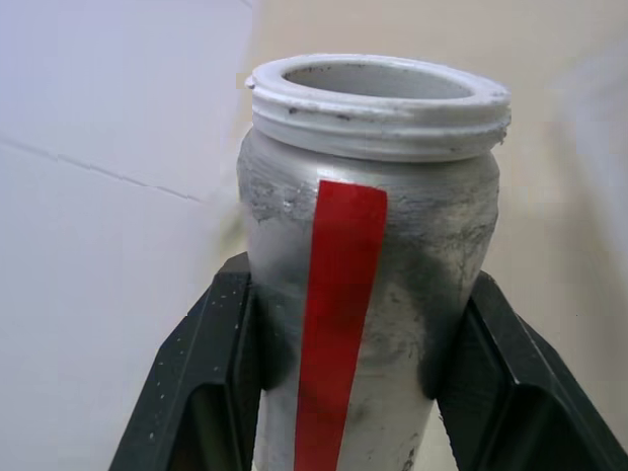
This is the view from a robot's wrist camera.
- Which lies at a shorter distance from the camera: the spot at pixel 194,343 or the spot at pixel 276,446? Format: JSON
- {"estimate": "spot at pixel 194,343"}
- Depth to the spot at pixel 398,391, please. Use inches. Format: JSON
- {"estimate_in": 2.8}
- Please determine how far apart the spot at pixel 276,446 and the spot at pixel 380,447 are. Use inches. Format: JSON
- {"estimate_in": 0.9}
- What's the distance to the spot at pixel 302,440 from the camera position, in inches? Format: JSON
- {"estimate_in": 3.0}
